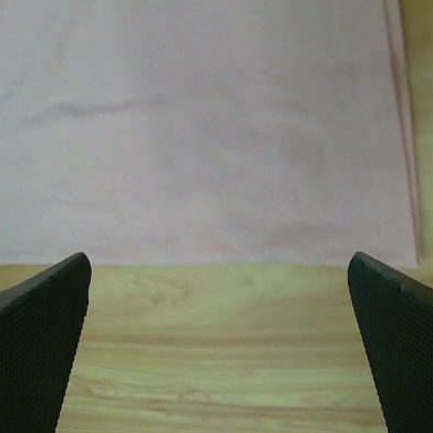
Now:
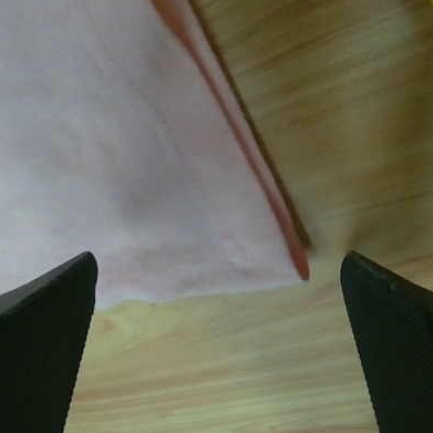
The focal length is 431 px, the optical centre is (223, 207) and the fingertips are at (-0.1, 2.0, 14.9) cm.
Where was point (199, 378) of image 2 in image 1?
[297, 341]
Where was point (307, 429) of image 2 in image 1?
[363, 407]
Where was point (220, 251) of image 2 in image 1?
[365, 236]
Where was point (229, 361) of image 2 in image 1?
[329, 330]
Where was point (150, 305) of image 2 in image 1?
[293, 267]
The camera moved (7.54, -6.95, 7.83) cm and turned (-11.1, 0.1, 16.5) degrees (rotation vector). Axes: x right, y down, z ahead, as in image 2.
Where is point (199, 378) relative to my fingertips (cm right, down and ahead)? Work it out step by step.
Match in image 1: (297, 341)
Lens distortion: small
Without the rotation = (297, 341) rotated by (11.1, -0.1, -16.5) degrees = (316, 230)
Disparity in y = 230 - 378 = -148 px
Pixels from centre = 230 - 207 = 23 px
Depth = (focal length * move down - pixels from centre * move ahead) / disparity = (431 * (-6.95) - 23 * 7.83) / (-148) = (-2995.45 - 180.09) / (-148) = -3175.54 / (-148) = 21.5 cm
Right of the camera = (x - centre x) * depth / focal length = (199 - 223) * 21.5 / 431 = -1.2 cm
Down from the camera = (y - centre y) * depth / focal length = (378 - 207) * 21.5 / 431 = 8.5 cm
Offset = (right, down, depth) - fingertips = (-1.2, 8.5, 21.5) - (-0.1, 2.0, 14.9) = (-1.1, 6.5, 6.6) cm
Between the fingers? no
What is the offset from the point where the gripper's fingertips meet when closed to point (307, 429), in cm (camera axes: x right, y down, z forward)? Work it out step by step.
Match in image 1: (363, 407)
Lens distortion: small
Without the rotation = (363, 407) rotated by (11.1, -0.1, -16.5) degrees = (391, 270)
Disparity in y = 270 - 429 = -159 px
Pixels from centre = 270 - 207 = 63 px
Depth = (focal length * move down - pixels from centre * move ahead) / disparity = (431 * (-6.95) - 63 * 7.83) / (-159) = (-2995.45 - 493.29) / (-159) = -3488.74 / (-159) = 21.9 cm
Right of the camera = (x - centre x) * depth / focal length = (307 - 223) * 21.9 / 431 = 4.3 cm
Down from the camera = (y - centre y) * depth / focal length = (429 - 207) * 21.9 / 431 = 11.3 cm
Offset = (right, down, depth) - fingertips = (4.3, 11.3, 21.9) - (-0.1, 2.0, 14.9) = (4.4, 9.3, 7.0) cm
Between the fingers? no
